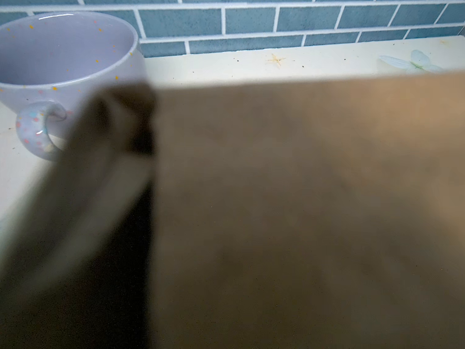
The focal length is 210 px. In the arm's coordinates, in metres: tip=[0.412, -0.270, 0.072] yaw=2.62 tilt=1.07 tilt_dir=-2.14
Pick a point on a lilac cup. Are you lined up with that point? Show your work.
Lilac cup: at (44, 61)
Where the gripper would land if lowered straight down: (243, 313)
Offset right in the image ≈ -0.203 m
Offset up in the image ≈ 0.197 m
Image right, in the arm's axes = (cos(yaw), sin(yaw)) = (cos(2.62), sin(2.62)) = (-0.867, 0.498)
Image up, in the arm's axes = (-sin(yaw), cos(yaw)) = (-0.498, -0.867)
Move = offset right × image right + offset up × image up = -0.203 × (-0.867, 0.498) + 0.197 × (-0.498, -0.867) = (0.078, -0.272) m
New position = tip + move = (0.412, -0.270) + (0.078, -0.272) = (0.490, -0.542) m
Distance to move = √(0.078² + (-0.272)²) = 0.283 m
Lined up (within 0.02 m)? 0.283 ≥ 0.02, so no
